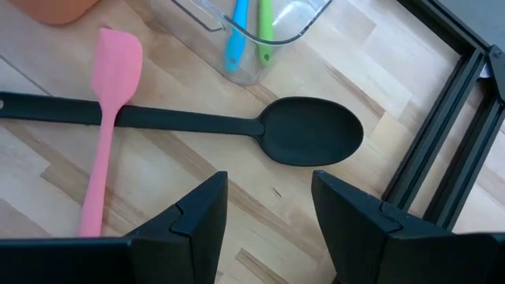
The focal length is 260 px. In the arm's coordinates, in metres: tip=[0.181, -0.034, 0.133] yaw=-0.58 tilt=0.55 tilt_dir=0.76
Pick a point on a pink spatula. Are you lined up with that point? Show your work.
Pink spatula: at (111, 103)
Spot straight below the gripper: (241, 186)
Offset right in the picture: about -0.115 m
Offset up in the picture: about 0.068 m
Picture right, in the arm's axes = (cos(yaw), sin(yaw)) = (cos(-0.58), sin(-0.58)) = (0.836, -0.548)
Picture up, in the arm's axes = (-sin(yaw), cos(yaw)) = (0.548, 0.836)
Move = offset right * picture right + offset up * picture up = -0.115 * (0.836, -0.548) + 0.068 * (0.548, 0.836) = (-0.059, 0.120) m
Target = tip + move = (0.181, -0.034) + (-0.059, 0.120) = (0.122, 0.086) m
Length of the move = sqrt((-0.059)^2 + 0.120^2) = 0.134 m
Lined up (within 0.02 m)? 0.134 >= 0.02, so no
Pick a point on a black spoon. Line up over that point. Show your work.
Black spoon: at (312, 140)
Spot straight below the gripper: (241, 186)
Offset right in the picture: about 0.071 m
Offset up in the picture: about 0.045 m
Picture right, in the arm's axes = (cos(yaw), sin(yaw)) = (cos(-0.58), sin(-0.58)) = (0.836, -0.548)
Picture up, in the arm's axes = (-sin(yaw), cos(yaw)) = (0.548, 0.836)
Move = offset right * picture right + offset up * picture up = 0.071 * (0.836, -0.548) + 0.045 * (0.548, 0.836) = (0.084, -0.001) m
Target = tip + move = (0.181, -0.034) + (0.084, -0.001) = (0.265, -0.035) m
Length of the move = sqrt(0.084^2 + (-0.001)^2) = 0.084 m
Lined up before moving (within 0.02 m)? 0.084 >= 0.02, so no
